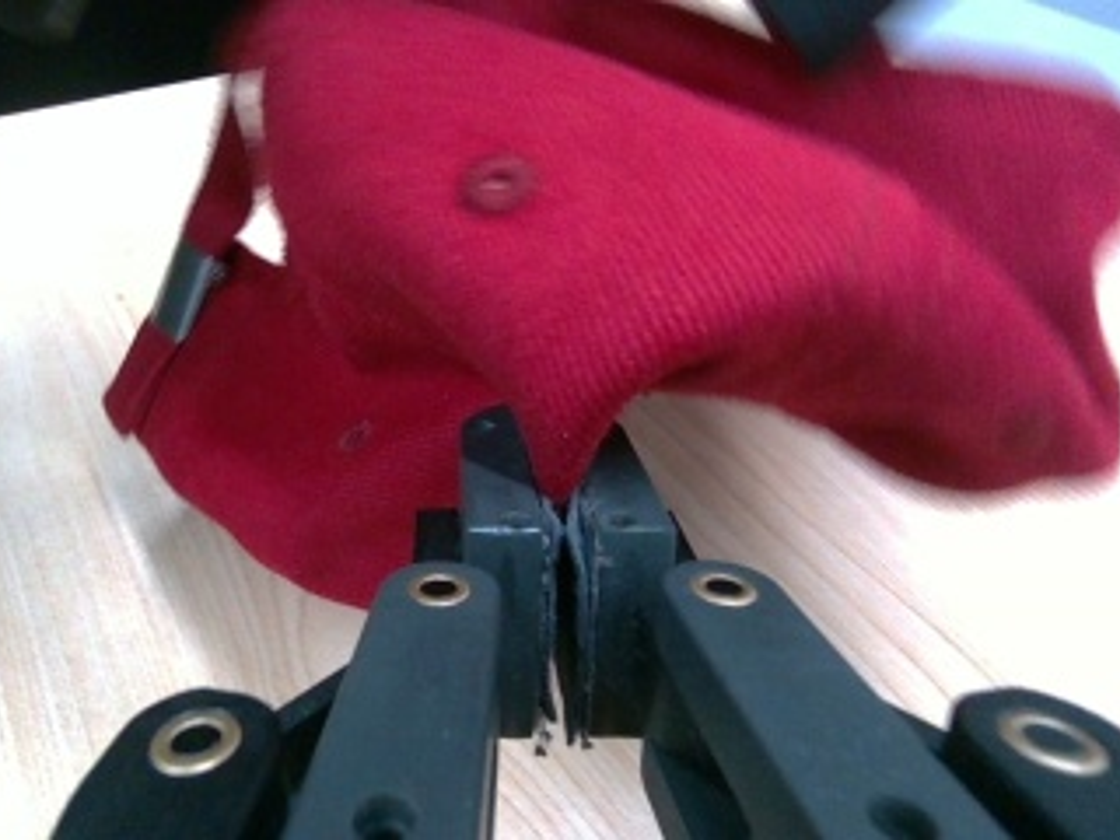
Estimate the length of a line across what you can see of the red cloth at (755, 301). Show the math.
Physical size ~ 16.9 cm
Endpoints: (208, 301), (1093, 301)
Apparent size = 1093 - 208 = 885 px
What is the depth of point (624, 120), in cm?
8.5
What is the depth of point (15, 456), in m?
0.221
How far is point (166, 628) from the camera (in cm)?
18.7
